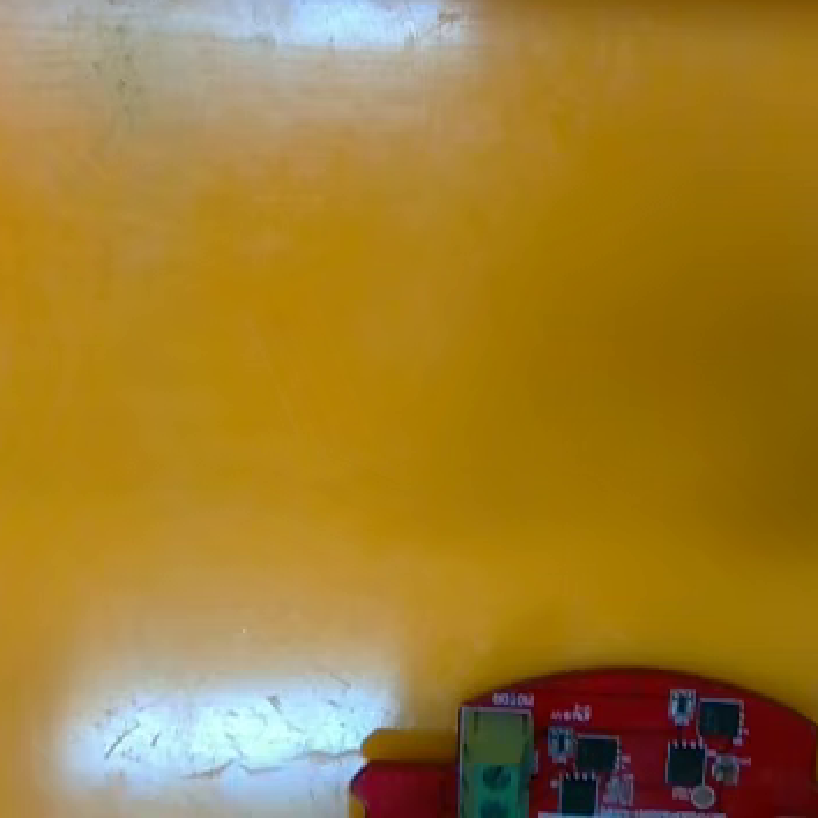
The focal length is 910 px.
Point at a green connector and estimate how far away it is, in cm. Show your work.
Position in the image: (497, 759)
Edges: (461, 785), (528, 787)
Apparent size = sqrt((528 - 461)**2 + (787 - 785)**2) = 67 px
Actual size ~ 1.0 cm
Depth = focal length * actual size / apparent size = 910 * 1.0 / 67 = 13.6 cm
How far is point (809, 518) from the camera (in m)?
0.127
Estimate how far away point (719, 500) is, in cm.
12.7
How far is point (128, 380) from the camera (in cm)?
12.4
